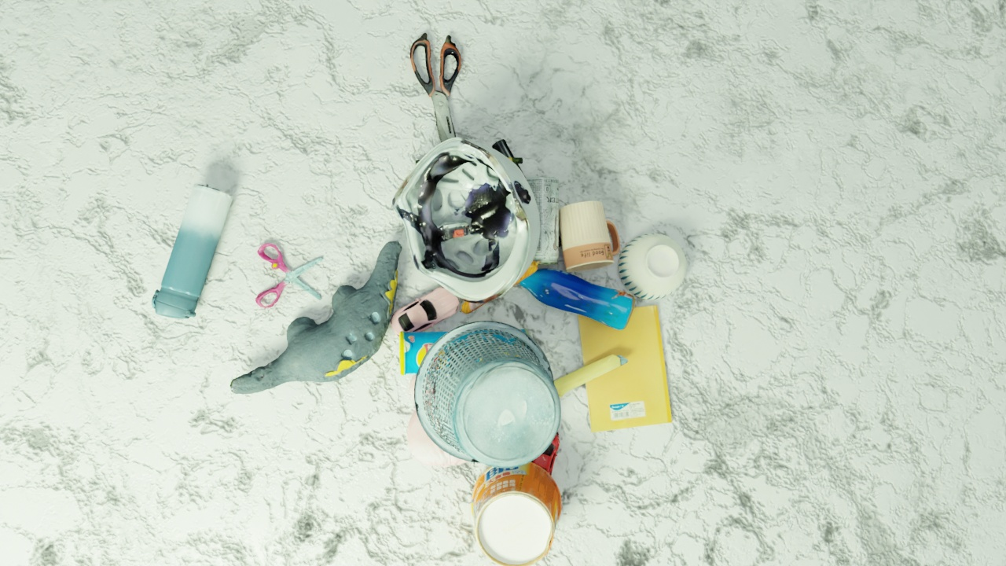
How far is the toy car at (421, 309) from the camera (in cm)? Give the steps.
Opposite edges: (394, 330), (455, 296)
Real size across the line of sight ≈ 11.8 cm
Size in the image = √((455 − 394)² + (330 − 296)²) = 70 px
Focal length ≈ 720 px
Depth = focal length × real size / size in the image = 720 × 11.8 / 70 = 121.4 cm
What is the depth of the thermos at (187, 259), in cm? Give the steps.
Opposite edges: (212, 188), (168, 317)
Real size across the line of sight ≈ 22.1 cm
Size in the image = √((212 − 168)² + (317 − 188)²) = 136 px
Depth = focal length × real size / size in the image = 720 × 22.1 / 136 = 117.0 cm
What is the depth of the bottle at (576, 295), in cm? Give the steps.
Opposite edges: (522, 280), (629, 317)
Real size across the line of sight ≈ 19.1 cm
Size in the image = √((629 − 522)² + (317 − 280)²) = 113 px
Depth = focal length × real size / size in the image = 720 × 19.1 / 113 = 121.7 cm
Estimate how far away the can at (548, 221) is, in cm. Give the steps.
Opposite edges: (543, 177), (550, 265)
Real size across the line of sight ≈ 14.8 cm
Size in the image = √((550 − 543)² + (265 − 177)²) = 88 px
Depth = focal length × real size / size in the image = 720 × 14.8 / 88 = 121.1 cm
